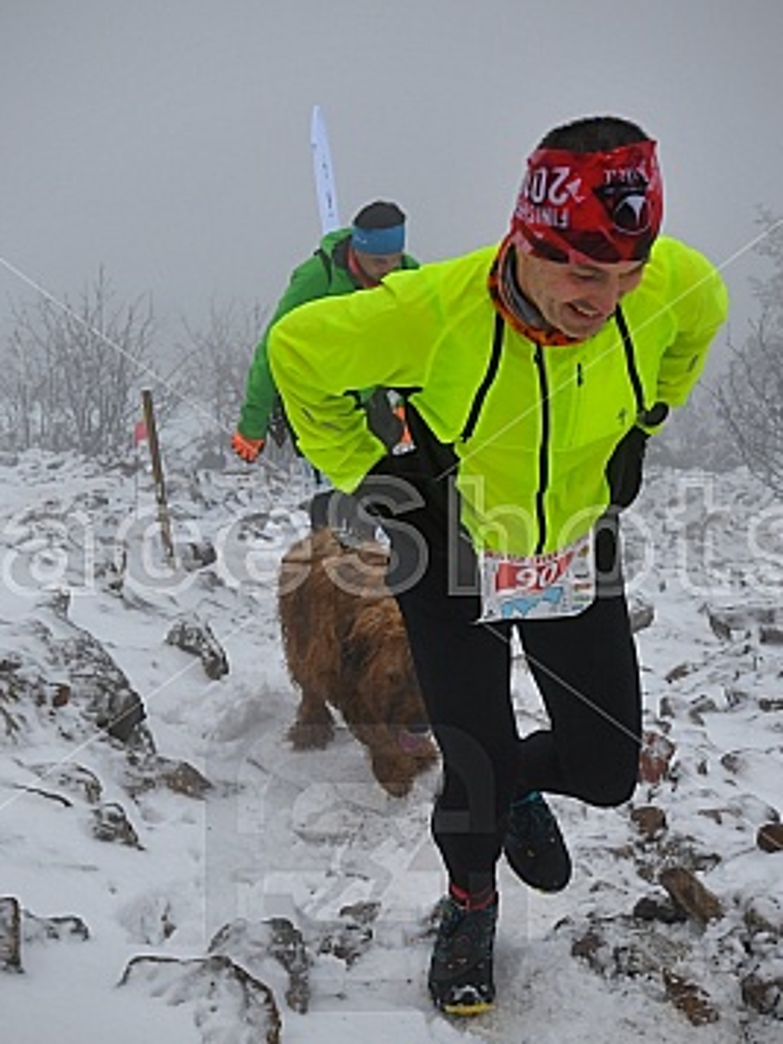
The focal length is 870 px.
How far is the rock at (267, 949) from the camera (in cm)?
246.9
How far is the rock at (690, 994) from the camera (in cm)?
239.4
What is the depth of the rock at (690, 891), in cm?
272.5
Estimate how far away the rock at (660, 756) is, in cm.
369.3
